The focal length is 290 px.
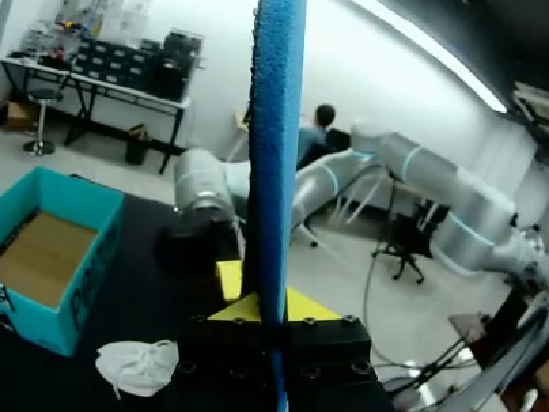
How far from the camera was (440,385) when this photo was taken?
1.552 m

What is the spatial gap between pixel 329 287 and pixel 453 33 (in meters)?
3.356

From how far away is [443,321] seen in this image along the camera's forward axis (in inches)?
91.65

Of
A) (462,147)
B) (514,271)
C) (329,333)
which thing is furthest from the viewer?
(462,147)

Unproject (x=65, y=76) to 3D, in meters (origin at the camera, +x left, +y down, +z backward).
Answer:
(1.835, -1.074, -1.824)

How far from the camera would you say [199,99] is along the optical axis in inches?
114.98

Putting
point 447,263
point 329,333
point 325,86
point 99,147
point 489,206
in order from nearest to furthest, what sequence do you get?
1. point 329,333
2. point 489,206
3. point 447,263
4. point 99,147
5. point 325,86

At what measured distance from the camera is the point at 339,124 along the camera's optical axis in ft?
10.963

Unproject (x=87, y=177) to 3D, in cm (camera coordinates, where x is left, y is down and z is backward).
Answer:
(165.3, -21.8, -214.5)

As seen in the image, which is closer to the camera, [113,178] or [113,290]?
[113,290]

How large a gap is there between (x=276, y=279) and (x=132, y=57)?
2901 millimetres

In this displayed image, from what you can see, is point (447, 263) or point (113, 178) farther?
point (113, 178)

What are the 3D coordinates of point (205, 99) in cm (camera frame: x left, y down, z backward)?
(75.9, -115.1, -293.3)

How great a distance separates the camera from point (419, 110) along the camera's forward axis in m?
3.403

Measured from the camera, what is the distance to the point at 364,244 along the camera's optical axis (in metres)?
3.225

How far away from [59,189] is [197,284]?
18.52 inches

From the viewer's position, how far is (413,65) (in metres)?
3.081

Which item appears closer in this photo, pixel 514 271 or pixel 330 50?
pixel 514 271

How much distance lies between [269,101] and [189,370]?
75 millimetres

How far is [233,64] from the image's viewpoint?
2785 millimetres

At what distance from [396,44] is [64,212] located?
12.108ft

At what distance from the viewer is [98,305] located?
1.744 feet

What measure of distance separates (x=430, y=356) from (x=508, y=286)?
362.8cm
